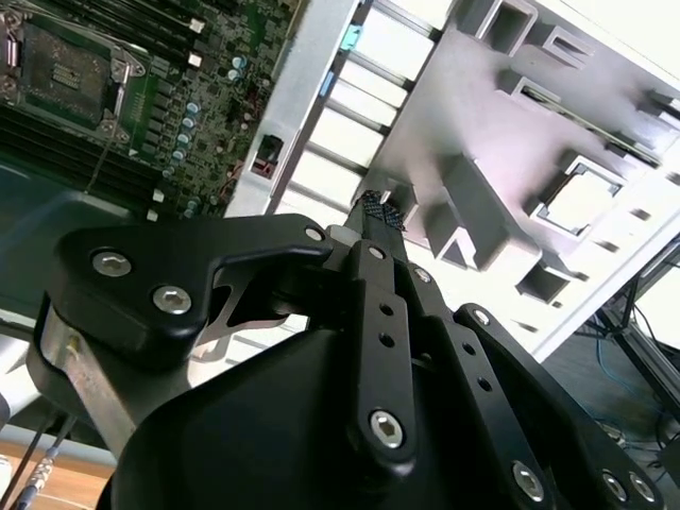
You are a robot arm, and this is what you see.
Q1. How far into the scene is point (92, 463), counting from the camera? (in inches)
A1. 34.3 in

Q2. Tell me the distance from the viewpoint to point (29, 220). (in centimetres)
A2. 30.3 cm

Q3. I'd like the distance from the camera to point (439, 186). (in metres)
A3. 0.370 m

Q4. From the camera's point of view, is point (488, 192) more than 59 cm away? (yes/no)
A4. no

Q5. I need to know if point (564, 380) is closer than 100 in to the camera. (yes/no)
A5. yes

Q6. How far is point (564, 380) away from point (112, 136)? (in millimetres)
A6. 1867 mm

